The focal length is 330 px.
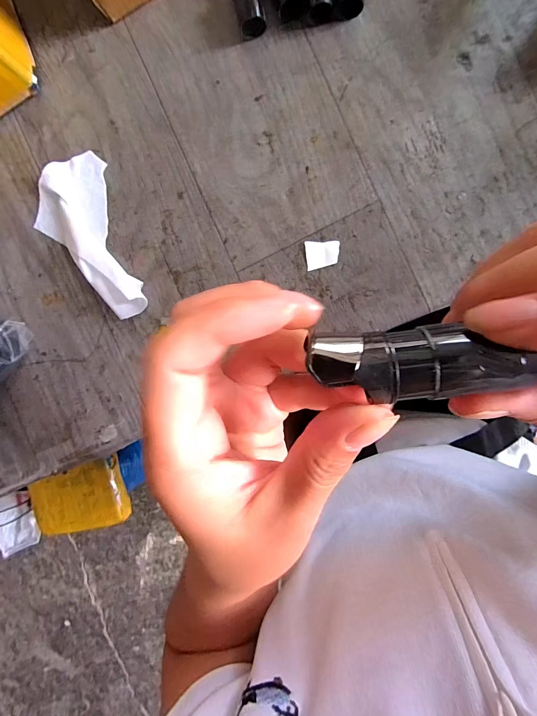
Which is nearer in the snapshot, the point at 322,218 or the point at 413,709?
the point at 413,709

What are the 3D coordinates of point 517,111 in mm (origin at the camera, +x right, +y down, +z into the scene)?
(181, -179, 224)

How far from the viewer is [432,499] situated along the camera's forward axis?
0.28 meters

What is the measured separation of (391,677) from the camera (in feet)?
0.59

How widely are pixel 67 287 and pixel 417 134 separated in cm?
31.9

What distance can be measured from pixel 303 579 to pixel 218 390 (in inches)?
8.25

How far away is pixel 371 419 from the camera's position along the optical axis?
0.09 metres

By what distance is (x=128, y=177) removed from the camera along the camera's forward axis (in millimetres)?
278

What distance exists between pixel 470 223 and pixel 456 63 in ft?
0.38

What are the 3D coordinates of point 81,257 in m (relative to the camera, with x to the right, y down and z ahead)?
(-0.159, -0.087, 0.281)

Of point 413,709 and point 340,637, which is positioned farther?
point 340,637

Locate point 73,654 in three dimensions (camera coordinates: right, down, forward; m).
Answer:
(-0.712, 1.082, 1.280)

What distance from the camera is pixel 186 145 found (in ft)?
0.88

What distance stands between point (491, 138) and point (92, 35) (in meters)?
0.34

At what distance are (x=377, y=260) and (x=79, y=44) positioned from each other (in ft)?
1.03

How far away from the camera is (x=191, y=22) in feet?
0.84

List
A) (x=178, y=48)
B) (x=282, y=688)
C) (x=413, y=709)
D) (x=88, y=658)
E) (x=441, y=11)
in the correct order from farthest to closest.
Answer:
1. (x=88, y=658)
2. (x=178, y=48)
3. (x=441, y=11)
4. (x=282, y=688)
5. (x=413, y=709)

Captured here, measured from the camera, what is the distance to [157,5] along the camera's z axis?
0.26 metres

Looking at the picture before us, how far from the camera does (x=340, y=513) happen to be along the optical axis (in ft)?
1.07

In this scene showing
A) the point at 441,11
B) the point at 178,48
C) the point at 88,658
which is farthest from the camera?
the point at 88,658

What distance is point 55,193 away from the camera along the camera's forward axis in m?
0.28

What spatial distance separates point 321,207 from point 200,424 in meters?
0.21

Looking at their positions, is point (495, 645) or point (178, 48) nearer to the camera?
point (495, 645)
